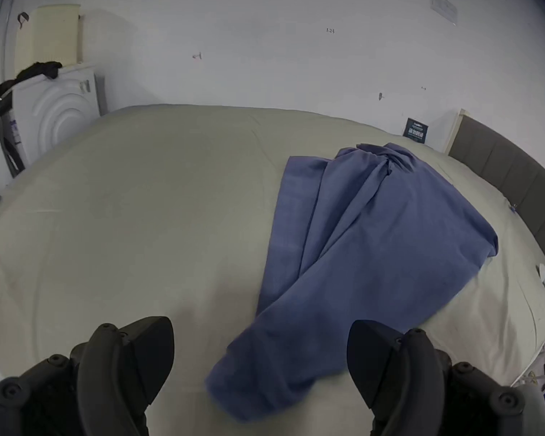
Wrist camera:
Prompt: Along the viewing direction, how far away is the spot at pixel (x=195, y=168) in cm? Leave out the unit.
Response: 33.7

Prompt: Which is the more distant of the spot at pixel (x=248, y=396) and the spot at pixel (x=267, y=98)?
Response: spot at pixel (x=267, y=98)

Prompt: How much distance separates the camera from the spot at pixel (x=263, y=407) in cm? Leave out the unit.
Response: 9.9

Prompt: Check which of the spot at pixel (x=147, y=252) and the spot at pixel (x=153, y=130) is farther from the camera.
Response: spot at pixel (x=153, y=130)

Prompt: how far between the spot at pixel (x=195, y=168) and the spot at pixel (x=147, y=252)
[cm] Leave out the unit.
Response: 19.2

Prompt: please estimate depth for the spot at pixel (x=356, y=196)
[cm] Leave out the unit.
Response: 28.4

Prompt: Straight-line distance, the spot at pixel (x=267, y=98) to the spot at pixel (x=263, y=407) in cm? Leave out the unit.
Response: 113.3

